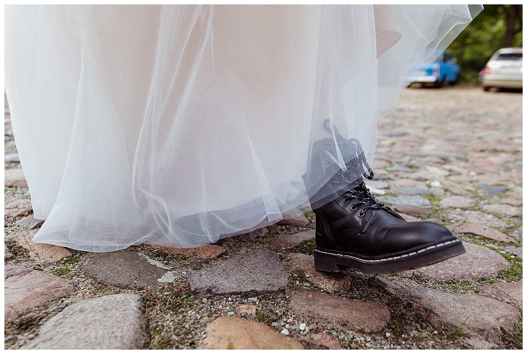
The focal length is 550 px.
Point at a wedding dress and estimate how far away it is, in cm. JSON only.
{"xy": [203, 112], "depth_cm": 102.6}
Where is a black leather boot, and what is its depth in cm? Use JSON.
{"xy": [376, 237], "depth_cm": 94.7}
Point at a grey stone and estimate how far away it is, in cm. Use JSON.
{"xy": [461, 309], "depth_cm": 96.1}
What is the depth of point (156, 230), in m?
1.10
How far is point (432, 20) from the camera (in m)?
1.12
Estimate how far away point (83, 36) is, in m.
0.97
